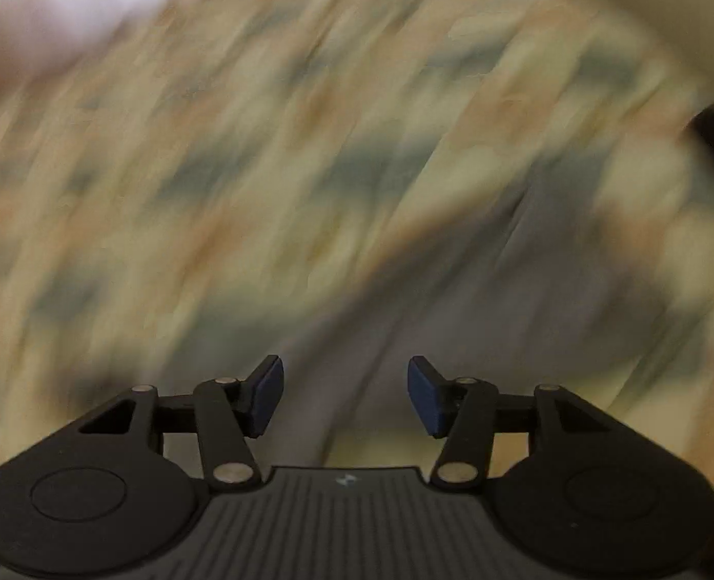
I'd like the distance from the camera to the point at x=510, y=320. Report lengths in centimeters. 34.8 cm
Which is nearer to us in this shot, the point at x=438, y=570 or the point at x=626, y=149? the point at x=438, y=570
From the camera, how far is the point at x=289, y=205? Report lengths in centimeters. 43.9 cm
distance camera the point at x=343, y=432
Report lengths in centimeters. 32.1 cm
What's the distance to the point at x=387, y=337 from the camera position? Report lengths in centimeters. 36.3 cm
What's the range from the camera to the point at x=101, y=426? Report lengths in centimeters. 7.2 cm
